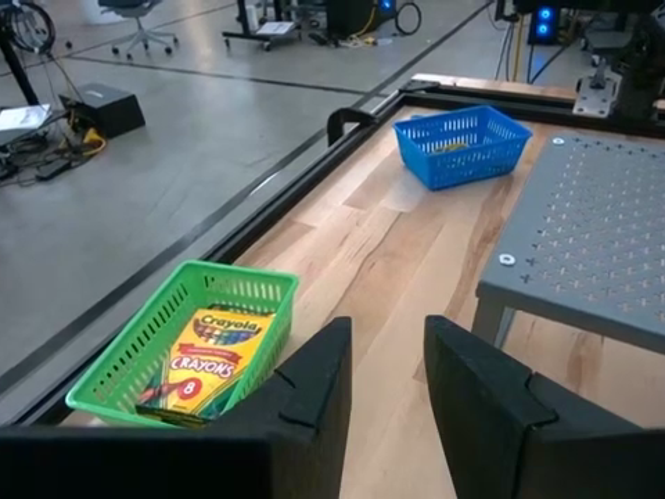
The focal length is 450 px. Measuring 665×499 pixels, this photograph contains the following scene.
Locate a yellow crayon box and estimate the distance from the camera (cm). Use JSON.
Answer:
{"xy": [209, 359], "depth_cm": 34.5}

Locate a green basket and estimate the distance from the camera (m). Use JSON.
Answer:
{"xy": [186, 340], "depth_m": 0.363}

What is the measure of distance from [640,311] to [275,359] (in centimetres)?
26.4

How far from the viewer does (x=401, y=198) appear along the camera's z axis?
56.3cm

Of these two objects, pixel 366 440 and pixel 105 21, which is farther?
pixel 105 21

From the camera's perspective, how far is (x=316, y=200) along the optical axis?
0.576m

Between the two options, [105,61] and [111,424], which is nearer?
[111,424]

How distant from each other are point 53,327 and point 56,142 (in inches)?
72.33

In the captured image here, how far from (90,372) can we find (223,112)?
309.5 cm

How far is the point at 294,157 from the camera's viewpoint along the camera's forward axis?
99.89 inches

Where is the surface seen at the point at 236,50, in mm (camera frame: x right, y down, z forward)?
(-929, -1927, 4380)

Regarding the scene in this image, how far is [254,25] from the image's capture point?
4.591 metres

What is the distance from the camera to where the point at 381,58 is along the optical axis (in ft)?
12.699

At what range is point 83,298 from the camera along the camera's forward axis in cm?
176.8

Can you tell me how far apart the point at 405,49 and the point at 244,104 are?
5.548 feet

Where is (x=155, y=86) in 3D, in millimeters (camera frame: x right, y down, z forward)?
(-1442, -1332, 3716)

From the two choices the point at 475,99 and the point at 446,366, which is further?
the point at 475,99

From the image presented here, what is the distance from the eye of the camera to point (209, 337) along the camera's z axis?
0.364 metres

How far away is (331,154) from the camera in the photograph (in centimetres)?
65.1
